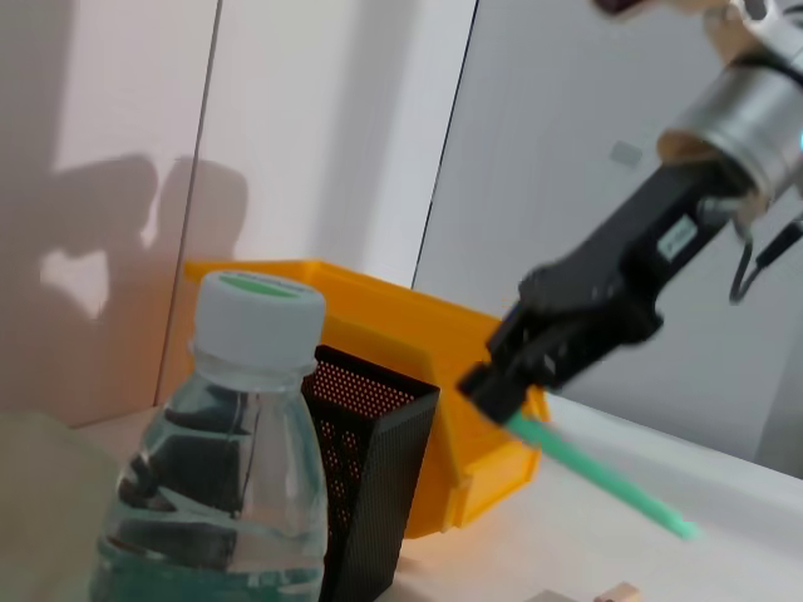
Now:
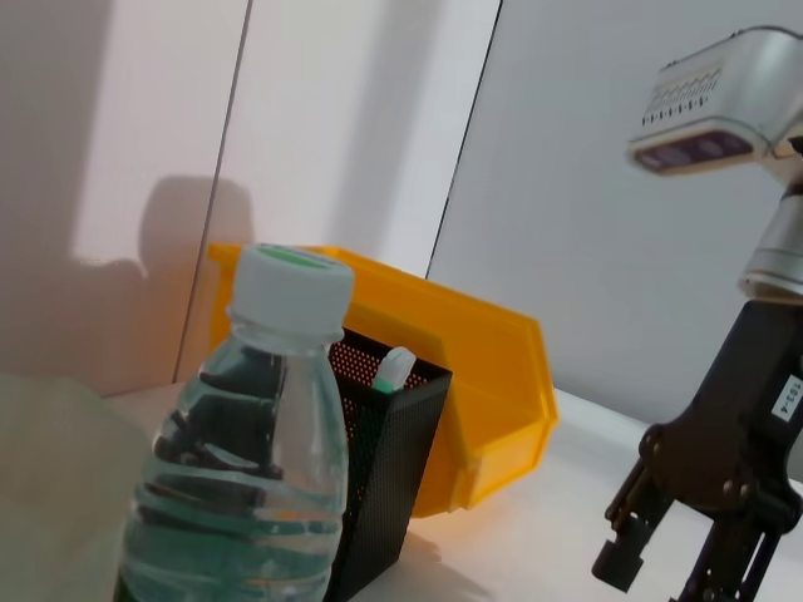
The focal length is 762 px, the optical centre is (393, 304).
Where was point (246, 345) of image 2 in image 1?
[211, 383]
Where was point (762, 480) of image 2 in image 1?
moved
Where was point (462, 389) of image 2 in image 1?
[452, 402]
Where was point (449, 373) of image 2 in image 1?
[437, 389]
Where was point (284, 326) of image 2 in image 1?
[251, 361]
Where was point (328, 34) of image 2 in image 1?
[301, 42]
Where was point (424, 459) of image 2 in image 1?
[414, 479]
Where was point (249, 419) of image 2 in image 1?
[218, 462]
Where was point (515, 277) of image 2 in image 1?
[502, 281]
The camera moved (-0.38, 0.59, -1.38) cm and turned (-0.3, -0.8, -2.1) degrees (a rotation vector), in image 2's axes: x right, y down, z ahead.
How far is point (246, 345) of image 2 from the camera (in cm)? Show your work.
Same point in image 1: (211, 383)
Lens distortion: small
With the camera's turn undone = (211, 383) rotated by (0.3, 0.8, 2.1) degrees = (220, 372)
Shift in y = 372 − 345 = 27 px
Pixels from centre = 372 − 304 = 68 px
Depth = (focal length × move down − pixels from centre × move ahead) / shift = (762 × 0.59 − 68 × (-1.38)) / 27 = (449.58 − (-93.84)) / 27 = 543.42 / 27 = 20.1 cm
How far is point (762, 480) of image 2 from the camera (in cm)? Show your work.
Same point in image 1: it moved, so can't triangulate
Estimated depth ≈ 31.3 cm
